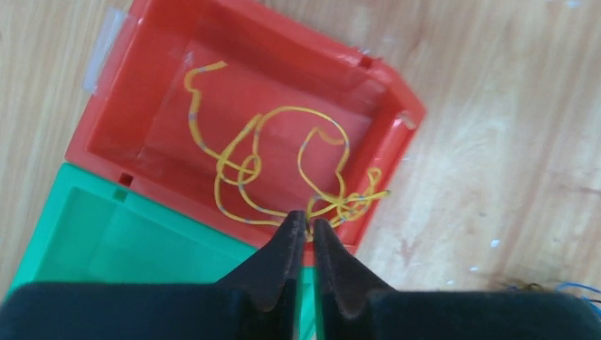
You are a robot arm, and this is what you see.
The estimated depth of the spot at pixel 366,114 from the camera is 28.3 centimeters.
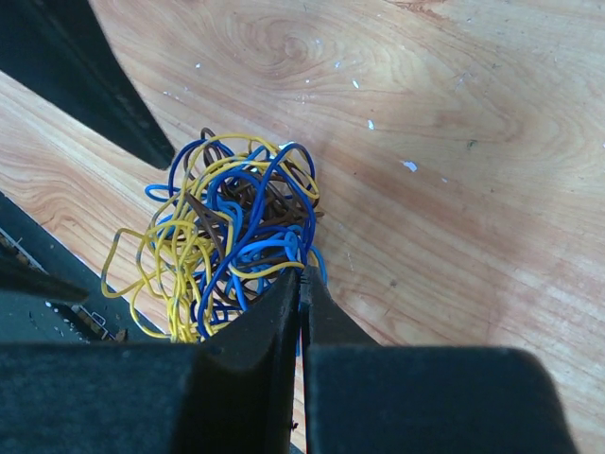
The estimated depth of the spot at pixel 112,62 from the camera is 10.9 centimeters.
